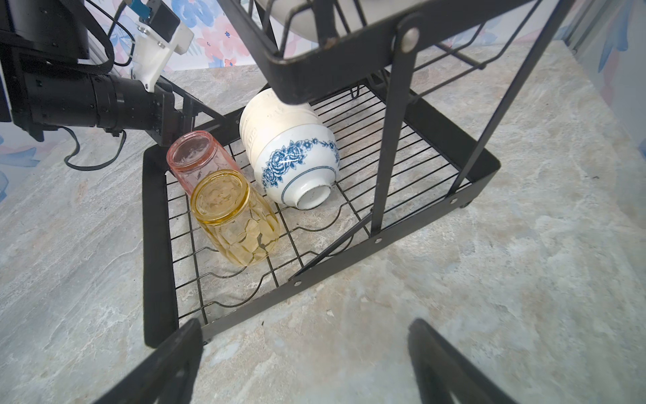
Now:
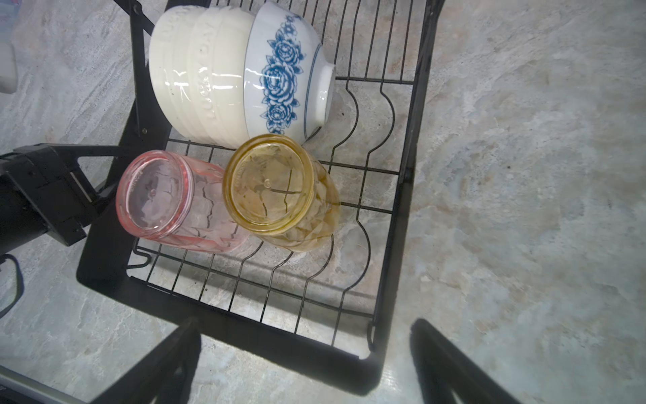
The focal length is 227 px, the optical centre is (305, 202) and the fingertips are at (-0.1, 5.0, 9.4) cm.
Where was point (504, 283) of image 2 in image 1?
[424, 303]
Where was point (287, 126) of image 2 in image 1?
[270, 186]
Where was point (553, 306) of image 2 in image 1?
[462, 323]
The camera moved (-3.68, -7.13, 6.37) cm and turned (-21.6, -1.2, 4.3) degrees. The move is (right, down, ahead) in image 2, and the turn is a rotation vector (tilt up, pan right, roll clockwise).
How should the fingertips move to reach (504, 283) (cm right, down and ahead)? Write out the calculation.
Match in image 1: (424, 303)
Lens distortion: small
Without the rotation = (424, 303) rotated by (21.6, 1.2, -4.3) degrees = (424, 204)
Disparity in x = 424 - 504 = -80 px
Pixels from centre = 424 - 305 = 119 px
Depth = (focal length * move right - pixels from centre * move ahead) / disparity = (227 * (-3.68) - 119 * 6.37) / (-80) = (-835.36 - 758.03) / (-80) = -1593.39 / (-80) = 19.9 cm
Right of the camera ≈ 17.6 cm
Down from the camera ≈ 6.7 cm
Offset = (right, down, depth) - fingertips = (17.6, 6.7, 19.9) - (-0.1, 5.0, 9.4) = (17.7, 1.7, 10.5) cm
Between the fingers? no
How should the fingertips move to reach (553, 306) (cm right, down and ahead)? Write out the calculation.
Match in image 1: (462, 323)
Lens distortion: small
Without the rotation = (462, 323) rotated by (21.6, 1.2, -4.3) degrees = (457, 218)
Disparity in x = 457 - 553 = -96 px
Pixels from centre = 457 - 305 = 152 px
Depth = (focal length * move right - pixels from centre * move ahead) / disparity = (227 * (-3.68) - 152 * 6.37) / (-96) = (-835.36 - 968.24) / (-96) = -1803.6 / (-96) = 18.8 cm
Right of the camera ≈ 20.7 cm
Down from the camera ≈ 8.1 cm
Offset = (right, down, depth) - fingertips = (20.7, 8.1, 18.8) - (-0.1, 5.0, 9.4) = (20.8, 3.1, 9.4) cm
Between the fingers? no
